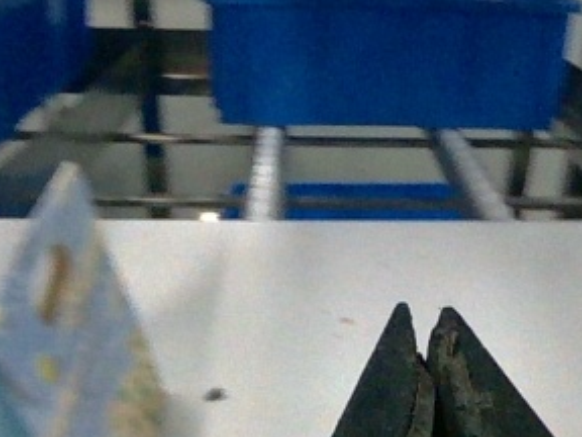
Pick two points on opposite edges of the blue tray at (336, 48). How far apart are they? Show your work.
True span ~ 43.0 cm
Opposite edges: (210, 46), (561, 52)
Span in pixels = sqrt((561 - 210)**2 + (52 - 46)**2) = 351 px
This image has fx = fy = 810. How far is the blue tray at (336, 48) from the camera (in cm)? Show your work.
Depth = focal length * true span / span in pixels = 810 * 43.0 / 351 = 99.2 cm
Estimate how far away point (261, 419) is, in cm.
44.0
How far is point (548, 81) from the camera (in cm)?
101.3
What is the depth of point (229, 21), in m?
0.969
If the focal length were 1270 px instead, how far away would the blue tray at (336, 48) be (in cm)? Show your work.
Depth = focal length * true span / span in pixels = 1270 * 43.0 / 351 = 155.6 cm
